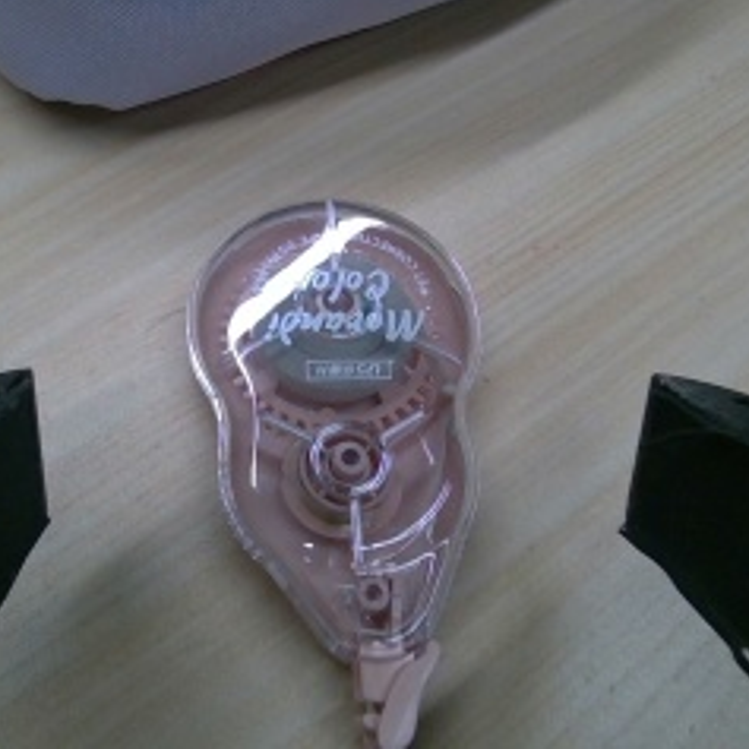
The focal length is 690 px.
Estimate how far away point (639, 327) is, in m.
0.137
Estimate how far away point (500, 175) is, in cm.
15.7
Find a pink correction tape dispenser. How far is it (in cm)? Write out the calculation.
Pixel: (333, 301)
Edges: (219, 475), (472, 475)
Apparent size = 472 − 219 = 253 px
Actual size ≈ 4.3 cm
Distance = focal length × actual size / apparent size = 690 × 4.3 / 253 = 11.7 cm
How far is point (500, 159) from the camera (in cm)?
15.9
